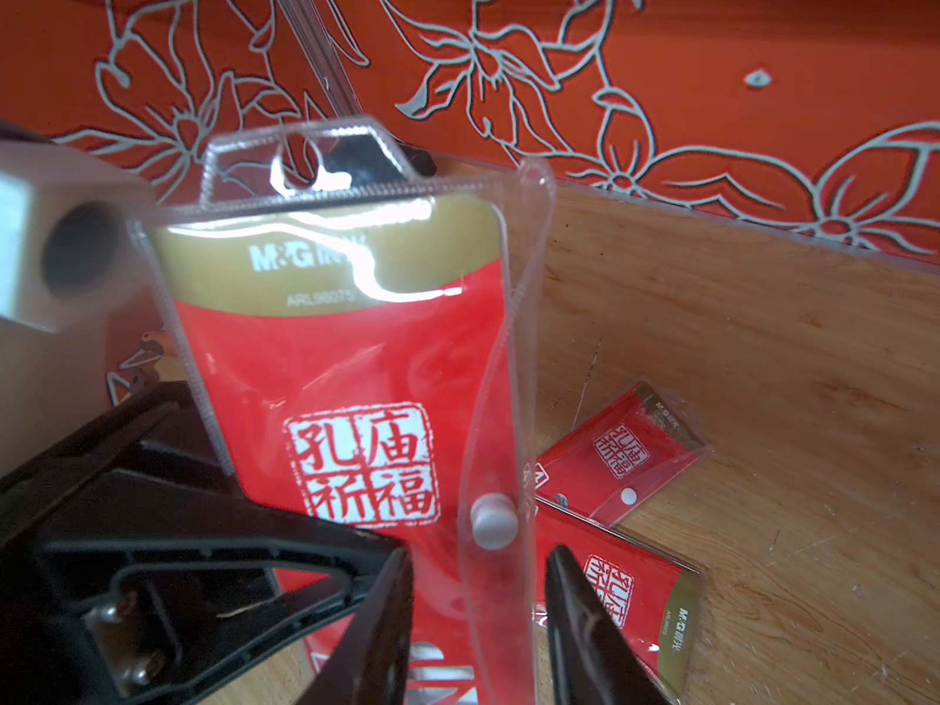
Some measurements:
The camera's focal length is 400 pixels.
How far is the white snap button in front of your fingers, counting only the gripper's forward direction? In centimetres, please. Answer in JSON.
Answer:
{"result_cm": 1}
